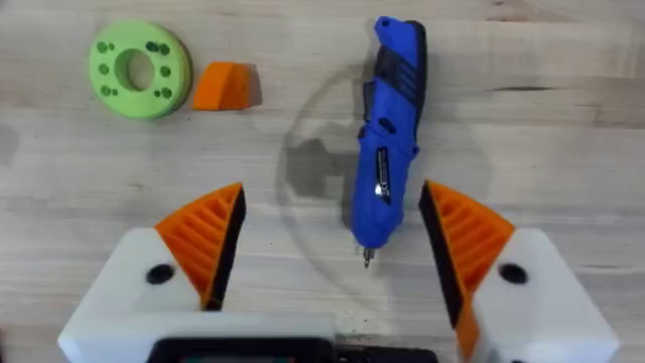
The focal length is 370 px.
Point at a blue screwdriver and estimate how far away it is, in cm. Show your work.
Pixel: (395, 90)
Endpoints: (376, 249), (402, 21)
Apparent size = sqrt((402 - 376)**2 + (249 - 21)**2) = 229 px
Physical size ~ 19.9 cm
Distance = focal length * physical size / apparent size = 370 * 19.9 / 229 = 32.2 cm
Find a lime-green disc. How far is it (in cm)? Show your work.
Pixel: (131, 36)
Endpoints: (90, 69), (190, 69)
Apparent size = 190 - 90 = 100 px
Physical size ~ 9.1 cm
Distance = focal length * physical size / apparent size = 370 * 9.1 / 100 = 33.7 cm
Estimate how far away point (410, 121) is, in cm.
31.7
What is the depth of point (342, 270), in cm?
38.6
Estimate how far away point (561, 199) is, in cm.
36.0
